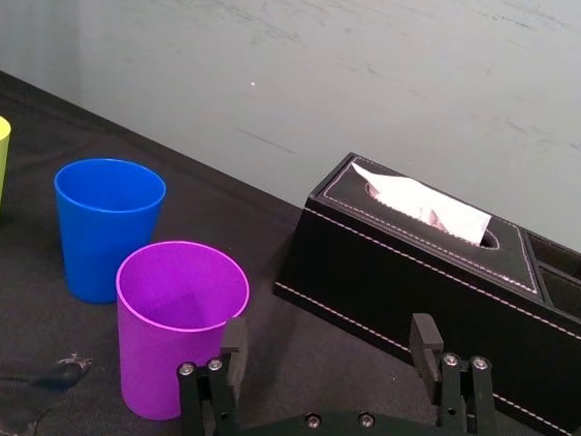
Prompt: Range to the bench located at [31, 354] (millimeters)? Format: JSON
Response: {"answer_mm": 227}

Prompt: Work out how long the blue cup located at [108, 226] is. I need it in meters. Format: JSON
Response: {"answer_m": 0.096}

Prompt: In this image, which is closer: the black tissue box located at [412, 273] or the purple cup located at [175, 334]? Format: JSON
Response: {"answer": "purple cup"}

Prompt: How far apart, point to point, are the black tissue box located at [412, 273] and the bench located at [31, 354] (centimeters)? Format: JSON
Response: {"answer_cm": 23.8}

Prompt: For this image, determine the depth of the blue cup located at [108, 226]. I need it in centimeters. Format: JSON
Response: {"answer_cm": 23.2}

